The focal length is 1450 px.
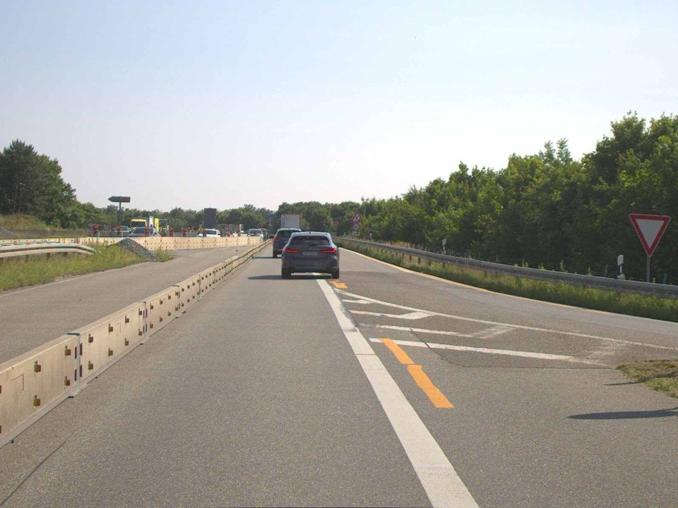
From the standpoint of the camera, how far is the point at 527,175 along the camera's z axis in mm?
64455

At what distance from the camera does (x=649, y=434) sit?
420 inches

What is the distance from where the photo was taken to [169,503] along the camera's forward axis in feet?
26.3

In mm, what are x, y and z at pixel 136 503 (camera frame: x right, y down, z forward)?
(-1115, 1361, 7966)

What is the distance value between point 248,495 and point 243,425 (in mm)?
2933

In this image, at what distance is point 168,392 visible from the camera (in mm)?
13302

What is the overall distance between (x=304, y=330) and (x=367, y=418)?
978 centimetres

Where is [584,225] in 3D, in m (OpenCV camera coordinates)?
(8.86, -1.02, 52.69)

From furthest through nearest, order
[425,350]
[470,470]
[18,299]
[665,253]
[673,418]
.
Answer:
[665,253] → [18,299] → [425,350] → [673,418] → [470,470]

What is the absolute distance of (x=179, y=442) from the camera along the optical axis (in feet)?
33.3

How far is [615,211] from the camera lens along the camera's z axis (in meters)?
47.9

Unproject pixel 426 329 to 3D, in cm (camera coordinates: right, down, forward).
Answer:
(131, 114, 2194)

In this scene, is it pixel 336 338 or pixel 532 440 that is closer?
pixel 532 440

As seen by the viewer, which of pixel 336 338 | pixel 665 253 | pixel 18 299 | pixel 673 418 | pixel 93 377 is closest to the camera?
pixel 673 418

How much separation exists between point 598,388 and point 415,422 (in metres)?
3.18

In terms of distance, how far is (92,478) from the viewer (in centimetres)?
880

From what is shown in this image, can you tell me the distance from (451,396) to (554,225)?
42730mm

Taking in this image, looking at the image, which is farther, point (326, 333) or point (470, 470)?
point (326, 333)

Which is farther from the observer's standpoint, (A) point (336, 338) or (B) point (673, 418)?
(A) point (336, 338)

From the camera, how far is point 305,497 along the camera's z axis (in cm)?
814

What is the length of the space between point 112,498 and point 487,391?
19.7 ft

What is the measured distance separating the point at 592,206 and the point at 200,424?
40.1 metres

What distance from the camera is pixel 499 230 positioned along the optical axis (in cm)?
6424
